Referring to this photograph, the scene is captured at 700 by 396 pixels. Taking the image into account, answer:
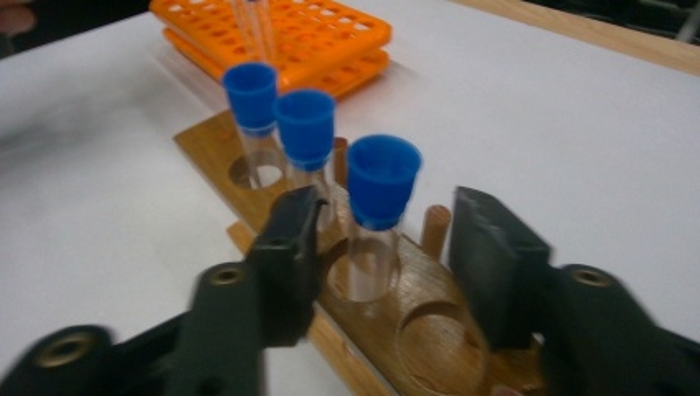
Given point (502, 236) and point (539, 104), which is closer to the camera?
point (502, 236)

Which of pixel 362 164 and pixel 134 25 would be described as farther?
pixel 134 25

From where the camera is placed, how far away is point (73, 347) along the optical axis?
0.183 ft

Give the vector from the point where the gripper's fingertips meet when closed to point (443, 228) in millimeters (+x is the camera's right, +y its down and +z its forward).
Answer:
(25, 5, 18)

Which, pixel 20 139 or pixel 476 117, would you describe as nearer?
pixel 476 117

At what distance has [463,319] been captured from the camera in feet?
0.29

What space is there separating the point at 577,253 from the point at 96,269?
281 millimetres

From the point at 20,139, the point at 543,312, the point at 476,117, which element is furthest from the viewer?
the point at 20,139

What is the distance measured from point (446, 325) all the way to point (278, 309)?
0.04m

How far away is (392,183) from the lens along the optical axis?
0.07 m

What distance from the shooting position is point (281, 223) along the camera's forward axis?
3.11 inches

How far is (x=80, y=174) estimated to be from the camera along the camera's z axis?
27.6cm

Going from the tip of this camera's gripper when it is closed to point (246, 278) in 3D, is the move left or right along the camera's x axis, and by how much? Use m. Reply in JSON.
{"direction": "left", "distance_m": 0.028}

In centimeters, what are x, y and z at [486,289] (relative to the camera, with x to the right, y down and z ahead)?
(2.9, 2.0, 7.7)

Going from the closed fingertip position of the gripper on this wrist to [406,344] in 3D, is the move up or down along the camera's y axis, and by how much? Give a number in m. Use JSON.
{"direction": "down", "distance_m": 0.032}

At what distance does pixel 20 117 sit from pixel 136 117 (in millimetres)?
120

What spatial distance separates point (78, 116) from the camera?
1.084 ft

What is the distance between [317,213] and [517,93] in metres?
0.27

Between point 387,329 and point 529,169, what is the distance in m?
0.19

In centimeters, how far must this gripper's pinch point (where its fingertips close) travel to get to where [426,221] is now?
3.0

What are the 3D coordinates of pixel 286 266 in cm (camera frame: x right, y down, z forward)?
(-1.3, 1.4, 7.2)

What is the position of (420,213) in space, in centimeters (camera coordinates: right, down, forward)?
(4.4, 1.0, 22.5)

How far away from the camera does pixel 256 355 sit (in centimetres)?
5.1

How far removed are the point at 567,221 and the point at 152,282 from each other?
0.25 metres

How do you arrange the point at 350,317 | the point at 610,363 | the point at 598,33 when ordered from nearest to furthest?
the point at 610,363
the point at 350,317
the point at 598,33

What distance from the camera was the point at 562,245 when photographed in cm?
20.1

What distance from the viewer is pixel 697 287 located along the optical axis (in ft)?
0.59
